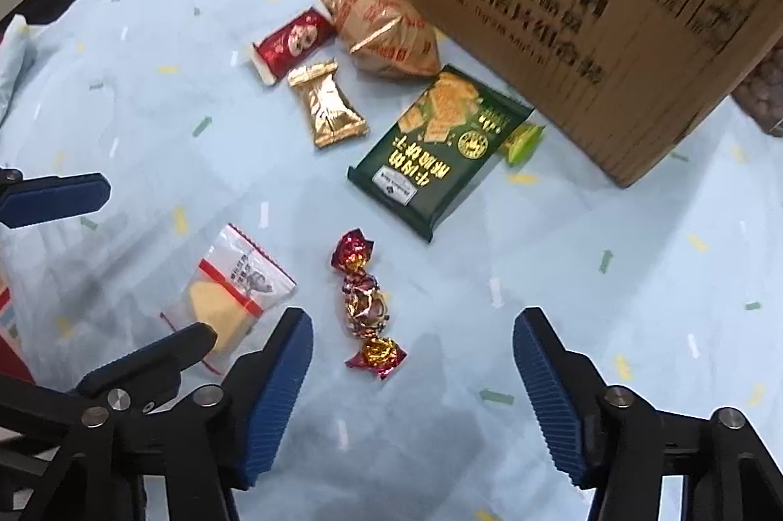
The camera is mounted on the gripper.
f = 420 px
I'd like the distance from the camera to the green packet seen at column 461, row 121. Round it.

About 8 in.

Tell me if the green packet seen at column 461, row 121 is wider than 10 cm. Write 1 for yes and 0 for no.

0

